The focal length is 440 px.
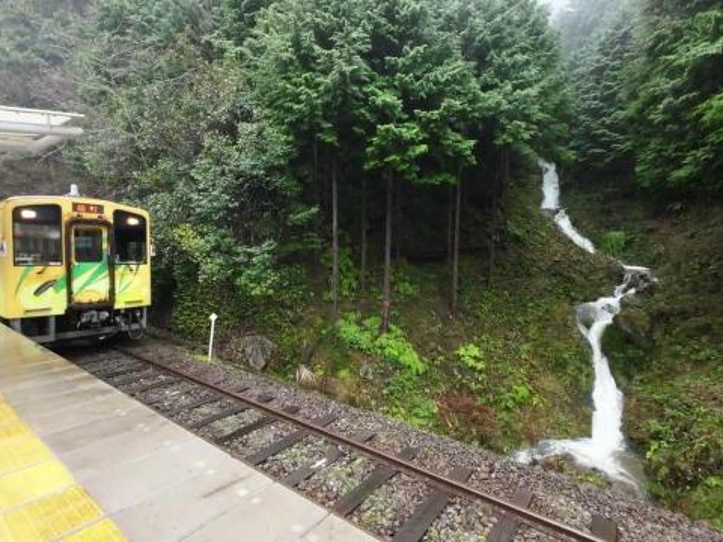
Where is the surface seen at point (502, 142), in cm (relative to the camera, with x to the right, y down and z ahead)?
(380, -346, 1168)

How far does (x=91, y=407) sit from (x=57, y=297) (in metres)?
4.03

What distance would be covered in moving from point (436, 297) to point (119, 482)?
433 inches

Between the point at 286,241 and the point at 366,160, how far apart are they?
3344 mm

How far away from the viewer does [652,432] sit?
9180mm

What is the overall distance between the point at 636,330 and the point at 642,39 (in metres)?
8.44

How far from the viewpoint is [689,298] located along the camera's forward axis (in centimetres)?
1347

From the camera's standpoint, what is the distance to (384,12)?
35.3 feet

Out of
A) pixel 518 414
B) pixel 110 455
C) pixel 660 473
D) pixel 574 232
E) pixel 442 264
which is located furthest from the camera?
pixel 574 232

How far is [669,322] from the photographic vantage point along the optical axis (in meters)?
12.7

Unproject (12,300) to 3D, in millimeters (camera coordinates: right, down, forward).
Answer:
(-6627, 560, 8568)

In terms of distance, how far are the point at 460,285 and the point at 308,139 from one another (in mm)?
6984

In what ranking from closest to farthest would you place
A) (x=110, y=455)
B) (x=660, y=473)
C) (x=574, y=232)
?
(x=110, y=455) → (x=660, y=473) → (x=574, y=232)

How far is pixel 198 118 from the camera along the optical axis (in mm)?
13834

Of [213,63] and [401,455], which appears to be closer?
[401,455]

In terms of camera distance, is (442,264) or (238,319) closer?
(238,319)

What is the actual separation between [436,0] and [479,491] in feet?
40.1

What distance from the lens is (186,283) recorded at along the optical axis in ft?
42.2

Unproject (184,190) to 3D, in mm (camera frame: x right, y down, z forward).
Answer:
(-4871, -2223, 12272)

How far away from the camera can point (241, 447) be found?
5.54m

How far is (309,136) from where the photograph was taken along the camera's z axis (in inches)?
464

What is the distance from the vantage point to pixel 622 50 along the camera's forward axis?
2264 cm

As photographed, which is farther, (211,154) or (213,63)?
(213,63)
